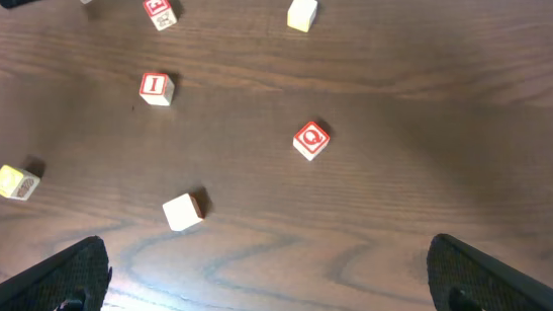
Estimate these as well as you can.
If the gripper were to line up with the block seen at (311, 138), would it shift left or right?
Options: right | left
right

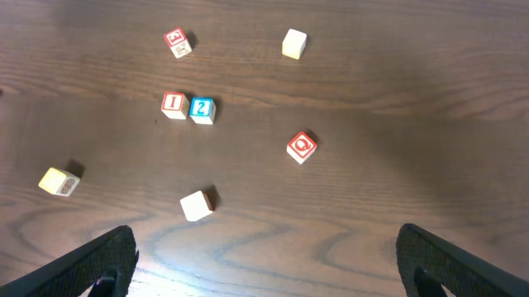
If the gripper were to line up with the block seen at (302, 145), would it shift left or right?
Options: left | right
right

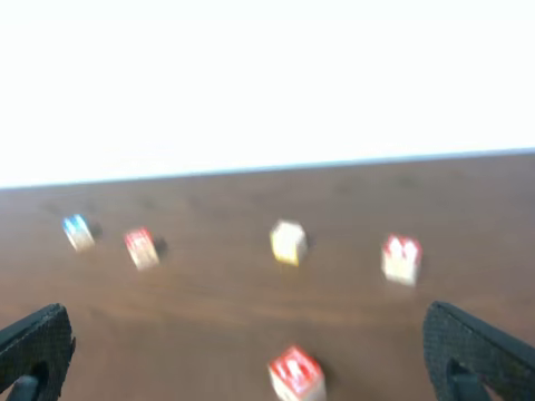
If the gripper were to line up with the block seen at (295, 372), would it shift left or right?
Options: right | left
right

